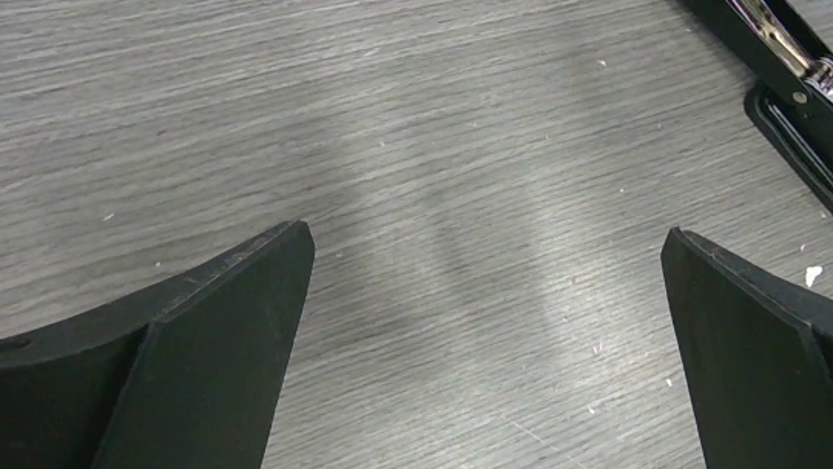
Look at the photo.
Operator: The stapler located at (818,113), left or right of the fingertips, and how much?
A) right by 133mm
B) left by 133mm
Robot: A) right by 133mm
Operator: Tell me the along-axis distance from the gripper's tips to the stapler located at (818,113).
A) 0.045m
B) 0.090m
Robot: B) 0.090m
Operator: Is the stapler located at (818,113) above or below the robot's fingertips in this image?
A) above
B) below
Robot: A) above
